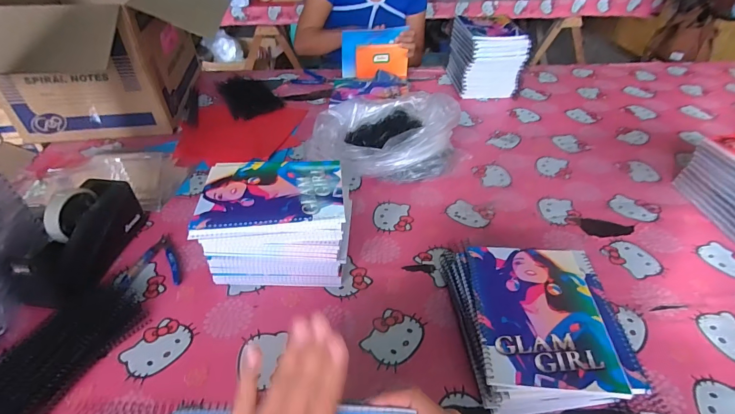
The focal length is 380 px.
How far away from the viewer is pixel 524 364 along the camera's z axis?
41.7cm

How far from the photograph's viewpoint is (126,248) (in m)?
0.66

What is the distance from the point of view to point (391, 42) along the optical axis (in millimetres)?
1170

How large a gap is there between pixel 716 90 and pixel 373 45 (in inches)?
43.83

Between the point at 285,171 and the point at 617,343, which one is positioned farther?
the point at 285,171

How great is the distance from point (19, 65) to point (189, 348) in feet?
2.29

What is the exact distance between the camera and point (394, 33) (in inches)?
45.82

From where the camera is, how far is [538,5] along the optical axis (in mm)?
2239

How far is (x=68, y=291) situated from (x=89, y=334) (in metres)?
0.08

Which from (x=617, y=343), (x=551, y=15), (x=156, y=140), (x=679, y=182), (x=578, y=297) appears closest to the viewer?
(x=617, y=343)

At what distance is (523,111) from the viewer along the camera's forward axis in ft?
3.50

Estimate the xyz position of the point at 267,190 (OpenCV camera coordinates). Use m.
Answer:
(-0.145, -0.023, 0.554)

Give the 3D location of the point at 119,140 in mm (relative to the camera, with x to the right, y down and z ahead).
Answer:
(-613, -163, 947)

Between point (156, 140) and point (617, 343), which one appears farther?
point (156, 140)

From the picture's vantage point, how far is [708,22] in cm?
192.1

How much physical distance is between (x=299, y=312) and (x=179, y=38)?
0.92 metres

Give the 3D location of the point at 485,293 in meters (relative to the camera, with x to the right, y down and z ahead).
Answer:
(0.149, 0.109, 0.487)

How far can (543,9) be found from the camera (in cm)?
222.3

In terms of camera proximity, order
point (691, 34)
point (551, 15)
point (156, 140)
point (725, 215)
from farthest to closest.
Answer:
point (551, 15) > point (691, 34) > point (156, 140) > point (725, 215)

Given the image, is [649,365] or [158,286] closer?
[649,365]

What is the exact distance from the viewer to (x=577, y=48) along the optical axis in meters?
2.43

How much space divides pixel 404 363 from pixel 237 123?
2.491 ft

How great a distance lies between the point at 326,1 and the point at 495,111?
2.285 feet
